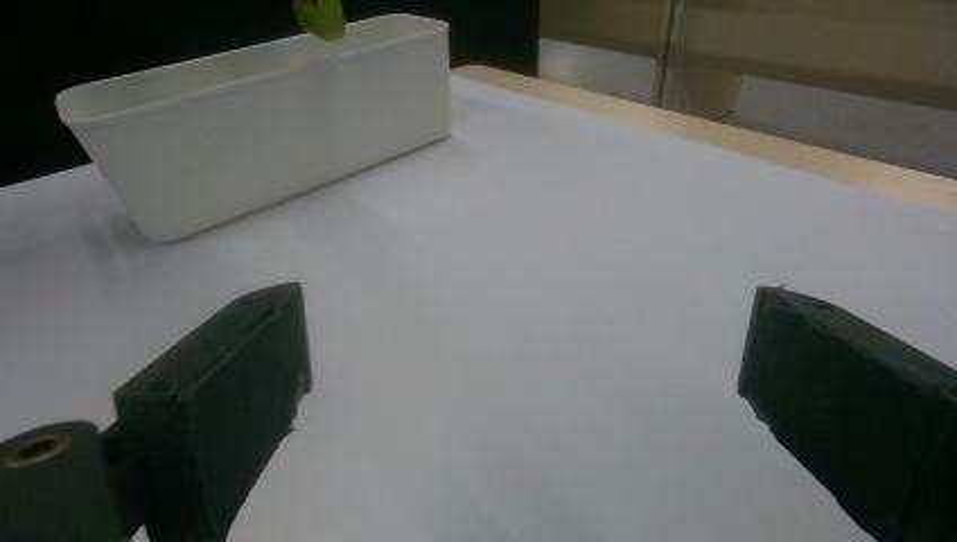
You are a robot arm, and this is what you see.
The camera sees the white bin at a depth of 32.7 cm.
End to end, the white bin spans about 25.6 cm.
